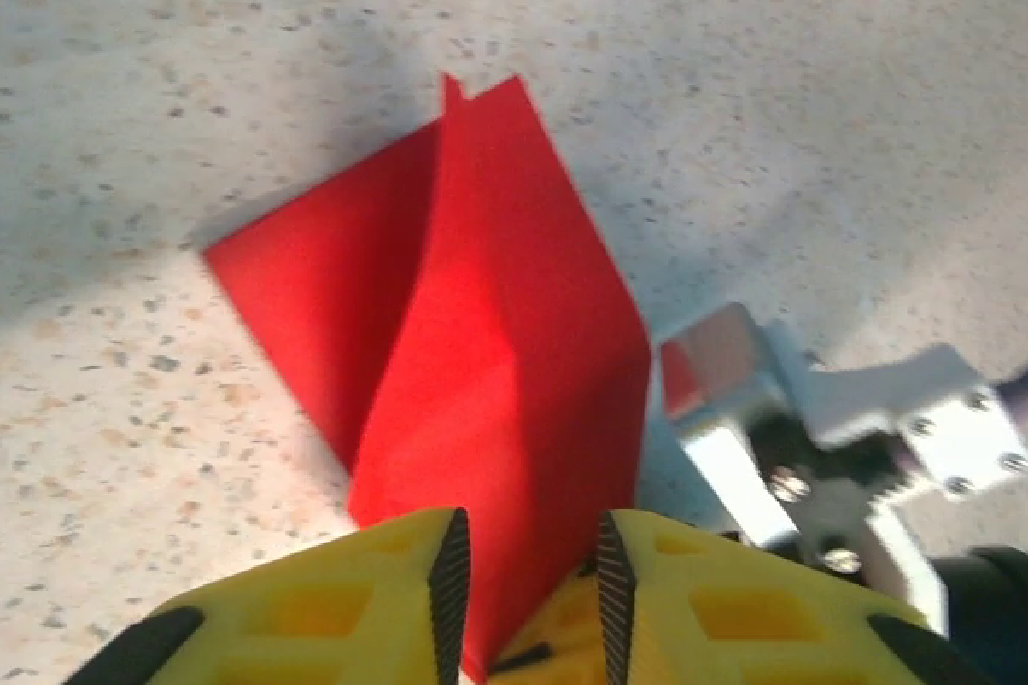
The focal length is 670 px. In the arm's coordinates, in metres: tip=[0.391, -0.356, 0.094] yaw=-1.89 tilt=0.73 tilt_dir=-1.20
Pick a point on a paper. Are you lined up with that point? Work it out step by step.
Paper: pixel (490, 315)
Going straight down, the gripper lands at: (342, 427)
Gap right in the image ≈ 0.039 m
Gap up in the image ≈ 0.026 m
Image right, in the arm's axes = (cos(yaw), sin(yaw)) = (cos(-1.89), sin(-1.89)) = (-0.314, -0.949)
Image up, in the arm's axes = (-sin(yaw), cos(yaw)) = (0.949, -0.314)
Move = gap right × image right + gap up × image up = 0.039 × (-0.314, -0.949) + 0.026 × (0.949, -0.314) = (0.012, -0.045) m
New position = tip + move = (0.391, -0.356) + (0.012, -0.045) = (0.403, -0.401) m
Distance to move = √(0.012² + (-0.045)²) = 0.047 m
Lined up (within 0.02 m)? 0.047 ≥ 0.02, so no
